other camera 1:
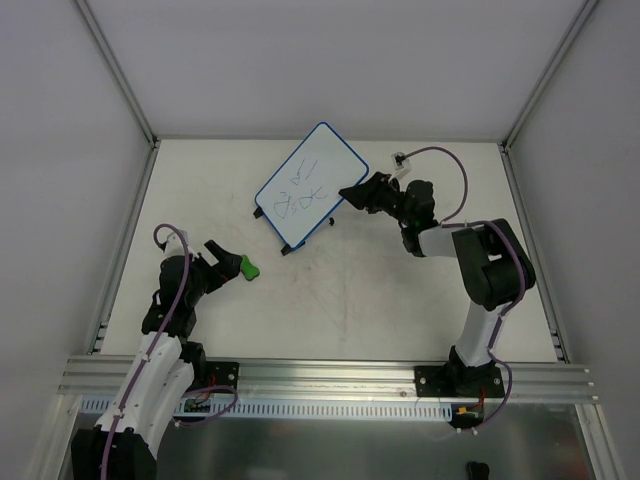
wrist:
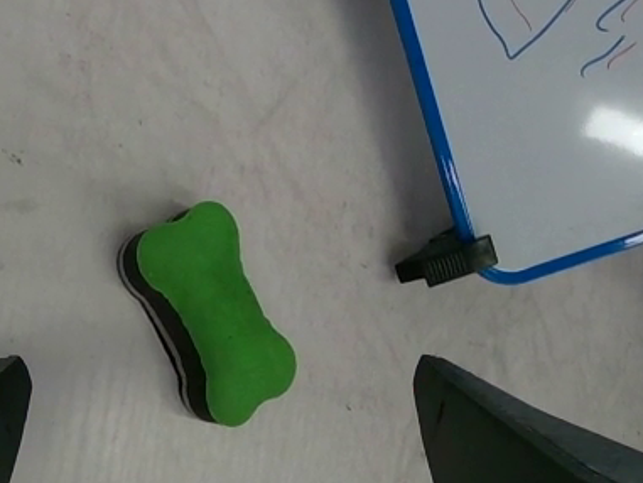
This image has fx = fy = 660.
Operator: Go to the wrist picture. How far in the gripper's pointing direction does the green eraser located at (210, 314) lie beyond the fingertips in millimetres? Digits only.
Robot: 50
